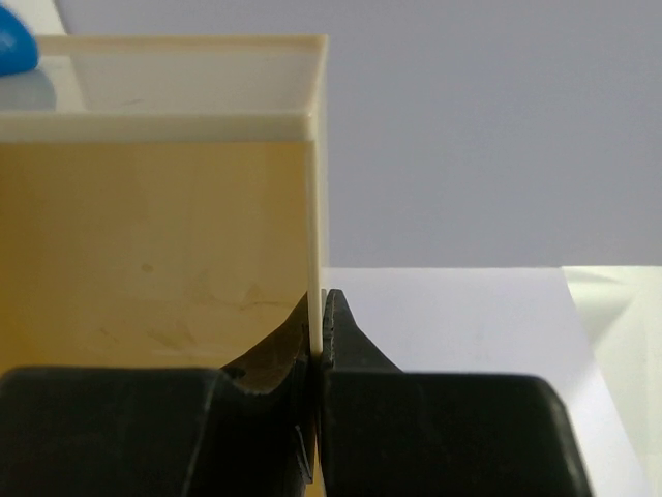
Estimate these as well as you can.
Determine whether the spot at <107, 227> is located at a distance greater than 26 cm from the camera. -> no
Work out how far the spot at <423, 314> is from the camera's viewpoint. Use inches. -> I'd say 31 in.
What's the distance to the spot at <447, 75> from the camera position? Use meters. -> Depth: 0.48 m.
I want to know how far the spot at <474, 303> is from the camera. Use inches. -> The camera is 31 in from the spot at <474, 303>.
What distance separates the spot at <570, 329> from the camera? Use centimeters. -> Close to 78 cm.
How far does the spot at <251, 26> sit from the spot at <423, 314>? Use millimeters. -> Around 565 mm, point to point.
